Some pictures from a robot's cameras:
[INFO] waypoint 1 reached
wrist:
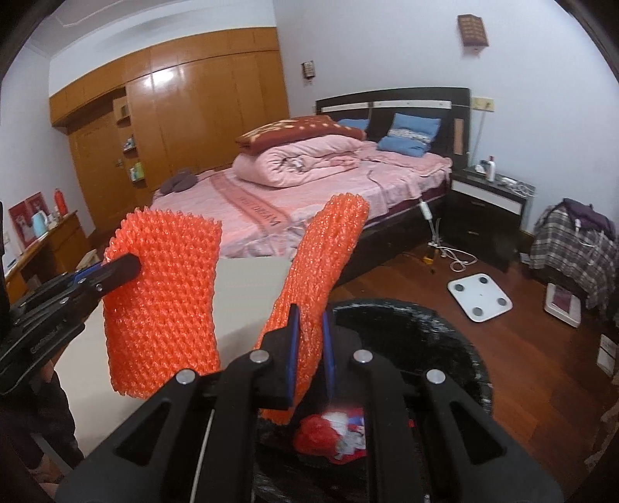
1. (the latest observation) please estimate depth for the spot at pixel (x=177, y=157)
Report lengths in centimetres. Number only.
266.5
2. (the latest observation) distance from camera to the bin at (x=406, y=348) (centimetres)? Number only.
33.6
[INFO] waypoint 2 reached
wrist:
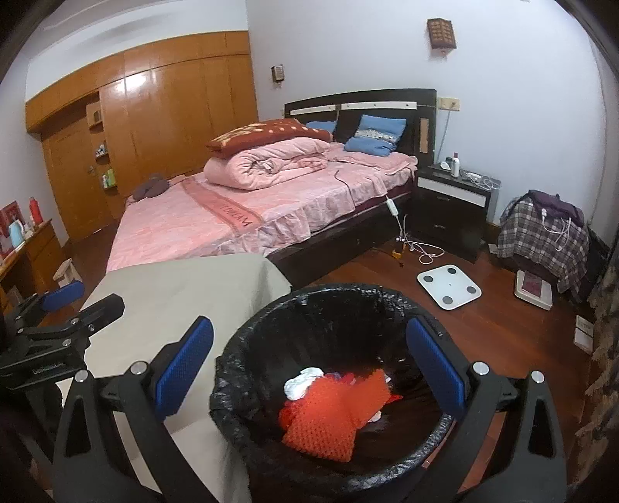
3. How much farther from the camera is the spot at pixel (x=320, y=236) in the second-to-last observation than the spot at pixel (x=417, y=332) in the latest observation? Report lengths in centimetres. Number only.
2.4
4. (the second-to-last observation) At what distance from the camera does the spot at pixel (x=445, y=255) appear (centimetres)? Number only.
125.6
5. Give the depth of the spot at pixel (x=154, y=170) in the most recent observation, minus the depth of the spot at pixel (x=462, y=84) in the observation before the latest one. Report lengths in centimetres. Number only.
153.3
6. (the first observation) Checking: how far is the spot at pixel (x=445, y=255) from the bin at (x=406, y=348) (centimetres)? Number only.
113.9
